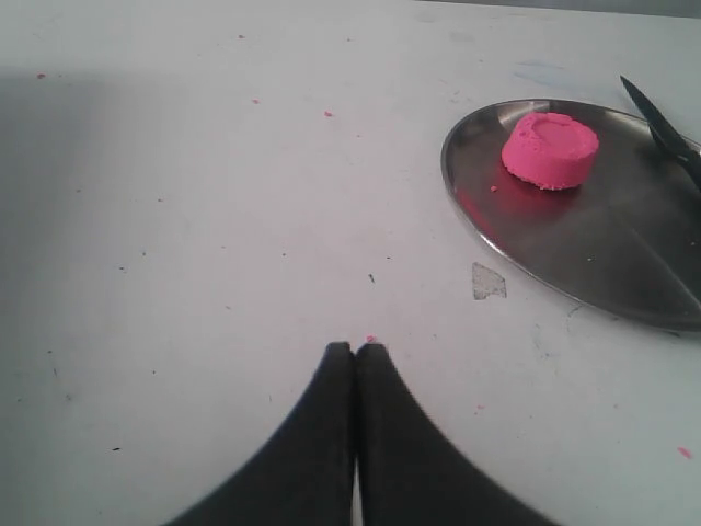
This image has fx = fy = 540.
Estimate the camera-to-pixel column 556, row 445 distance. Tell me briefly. Depth: 0.259 m.
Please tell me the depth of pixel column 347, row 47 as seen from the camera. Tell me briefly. 0.564 m or so.
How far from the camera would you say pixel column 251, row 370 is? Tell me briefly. Close to 0.267 m.
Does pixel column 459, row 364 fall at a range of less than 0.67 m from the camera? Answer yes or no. Yes.
